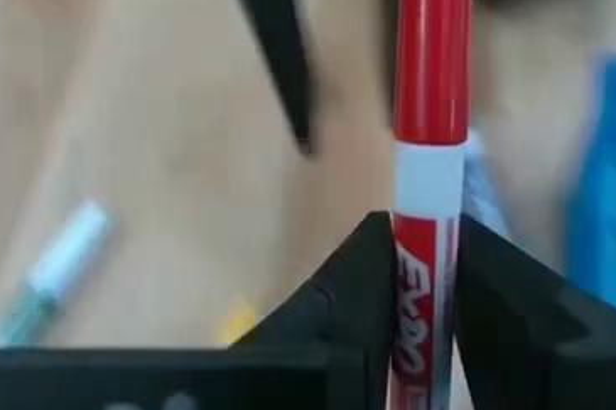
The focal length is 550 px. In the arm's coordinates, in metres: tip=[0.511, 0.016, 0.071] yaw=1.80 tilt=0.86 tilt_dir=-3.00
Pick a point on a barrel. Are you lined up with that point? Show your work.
Barrel: at (412, 284)
Going straight down, the gripper lands at: (419, 231)
Error right in the picture: about -0.005 m
Error up in the picture: about -0.015 m
Picture right, in the arm's axes = (cos(yaw), sin(yaw)) = (cos(1.80), sin(1.80)) = (-0.227, 0.974)
Picture up, in the arm's axes = (-sin(yaw), cos(yaw)) = (-0.974, -0.227)
Move = error right * picture right + error up * picture up = -0.005 * (-0.227, 0.974) + (-0.015) * (-0.974, -0.227) = (0.016, -0.001) m
Goal = tip + move = (0.511, 0.016) + (0.016, -0.001) = (0.527, 0.015) m
Length of the move = sqrt(0.016^2 + (-0.001)^2) = 0.016 m
Lined up (within 0.02 m)? 0.016 < 0.02, so yes
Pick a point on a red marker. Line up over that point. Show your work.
Red marker: at (426, 31)
Going straight down, the gripper lands at: (419, 231)
Error right in the picture: about -0.005 m
Error up in the picture: about 0.017 m
Picture right, in the arm's axes = (cos(yaw), sin(yaw)) = (cos(1.80), sin(1.80)) = (-0.227, 0.974)
Picture up, in the arm's axes = (-sin(yaw), cos(yaw)) = (-0.974, -0.227)
Move = error right * picture right + error up * picture up = -0.005 * (-0.227, 0.974) + 0.017 * (-0.974, -0.227) = (-0.015, -0.009) m
Goal = tip + move = (0.511, 0.016) + (-0.015, -0.009) = (0.496, 0.007) m
Length of the move = sqrt((-0.015)^2 + (-0.009)^2) = 0.017 m
Already lined up (within 0.02 m)? 0.017 < 0.02, so yes
